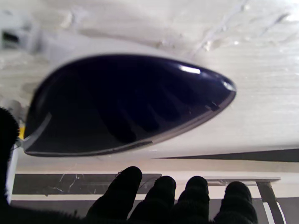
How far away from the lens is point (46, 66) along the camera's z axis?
8.7 centimetres

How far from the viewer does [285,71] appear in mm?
127

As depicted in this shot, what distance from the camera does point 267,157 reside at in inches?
21.49

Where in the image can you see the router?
(124, 106)

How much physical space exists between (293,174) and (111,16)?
0.689m

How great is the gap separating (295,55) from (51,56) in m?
0.142

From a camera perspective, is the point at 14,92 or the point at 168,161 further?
the point at 168,161

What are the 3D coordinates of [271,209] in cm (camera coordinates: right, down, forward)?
(32.9, 26.3, 48.0)

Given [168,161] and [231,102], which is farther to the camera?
[168,161]

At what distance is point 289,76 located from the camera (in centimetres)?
13.4

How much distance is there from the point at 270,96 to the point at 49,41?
18.0 cm

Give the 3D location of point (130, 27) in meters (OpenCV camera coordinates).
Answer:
(-0.009, -0.039, 0.078)

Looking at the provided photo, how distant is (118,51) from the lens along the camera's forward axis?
80 mm

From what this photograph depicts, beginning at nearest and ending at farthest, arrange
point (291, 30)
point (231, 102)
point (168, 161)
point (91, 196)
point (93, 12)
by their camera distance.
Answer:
1. point (93, 12)
2. point (291, 30)
3. point (231, 102)
4. point (91, 196)
5. point (168, 161)

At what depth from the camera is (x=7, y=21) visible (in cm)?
6.7

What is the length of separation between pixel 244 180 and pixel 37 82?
568 millimetres

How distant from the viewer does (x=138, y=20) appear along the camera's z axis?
7.5 centimetres

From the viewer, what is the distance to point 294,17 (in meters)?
0.084
